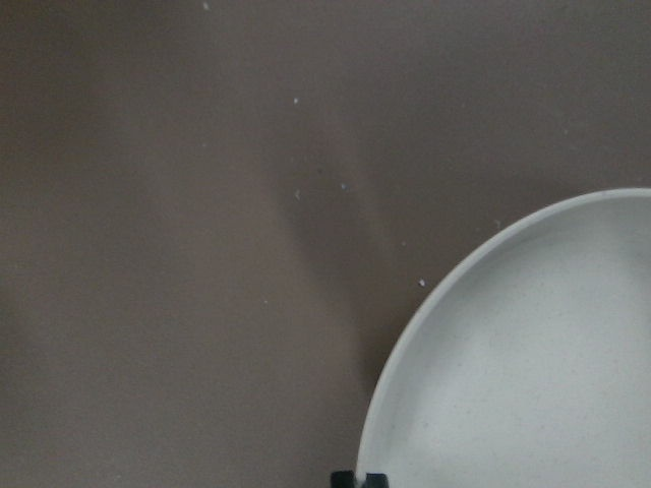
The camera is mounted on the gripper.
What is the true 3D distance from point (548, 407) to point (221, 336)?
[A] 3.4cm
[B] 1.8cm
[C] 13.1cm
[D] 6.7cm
[C] 13.1cm
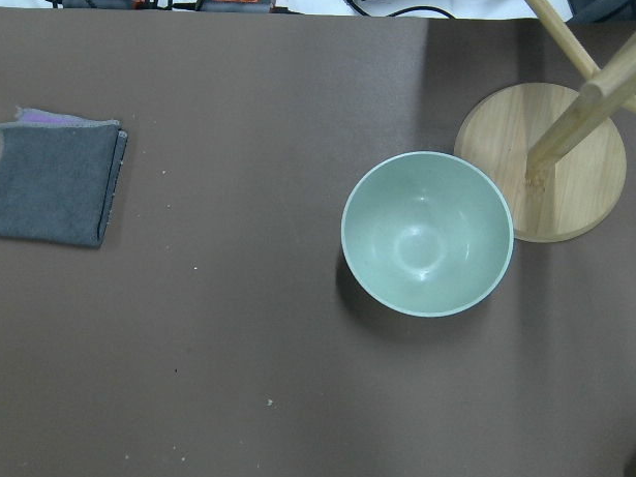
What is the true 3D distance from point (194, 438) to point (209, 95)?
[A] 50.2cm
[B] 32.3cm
[B] 32.3cm
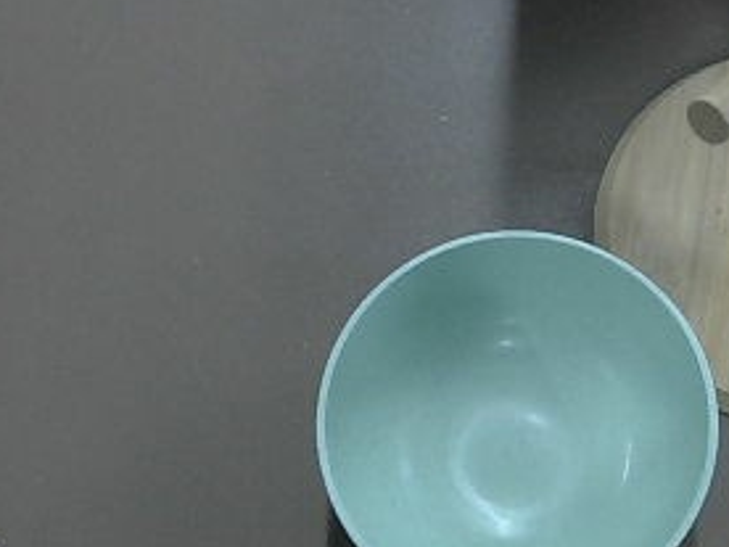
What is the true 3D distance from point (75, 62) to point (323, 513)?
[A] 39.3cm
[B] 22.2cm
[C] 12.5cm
[B] 22.2cm
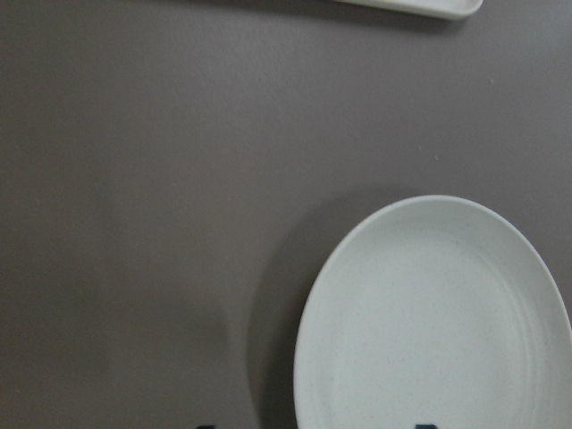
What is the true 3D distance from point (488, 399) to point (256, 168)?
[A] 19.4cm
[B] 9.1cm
[A] 19.4cm
